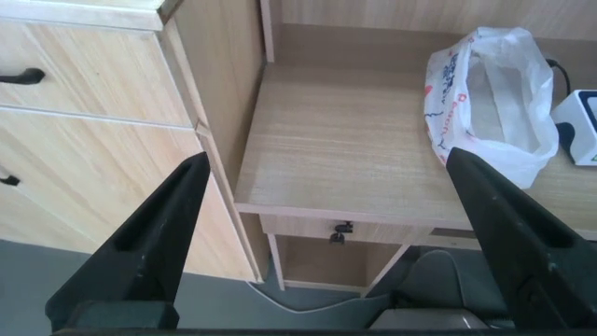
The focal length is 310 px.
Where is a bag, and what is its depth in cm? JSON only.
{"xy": [490, 75], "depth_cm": 61.1}
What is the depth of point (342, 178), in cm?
48.5
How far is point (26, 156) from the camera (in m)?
0.516
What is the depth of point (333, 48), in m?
0.672
